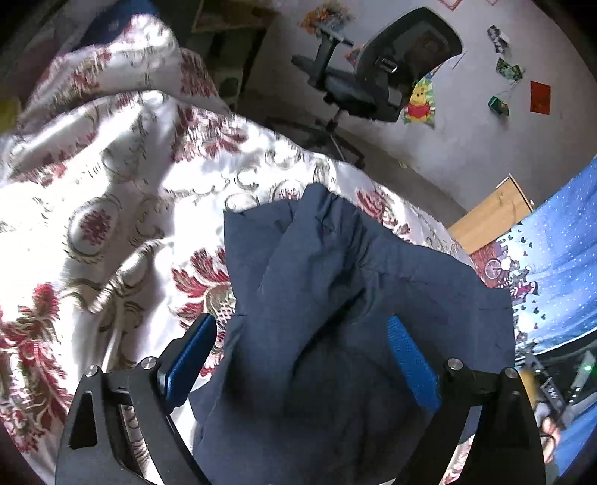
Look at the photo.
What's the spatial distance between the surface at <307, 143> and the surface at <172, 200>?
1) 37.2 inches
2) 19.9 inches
1
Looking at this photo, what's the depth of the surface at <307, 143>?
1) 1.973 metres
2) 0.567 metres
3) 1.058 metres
3
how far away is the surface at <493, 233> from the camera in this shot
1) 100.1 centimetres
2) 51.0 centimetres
1
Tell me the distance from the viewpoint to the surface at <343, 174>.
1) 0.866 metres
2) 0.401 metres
2
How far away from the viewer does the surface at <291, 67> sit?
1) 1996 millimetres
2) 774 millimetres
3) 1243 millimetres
3
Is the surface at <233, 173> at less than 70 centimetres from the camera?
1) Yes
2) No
1
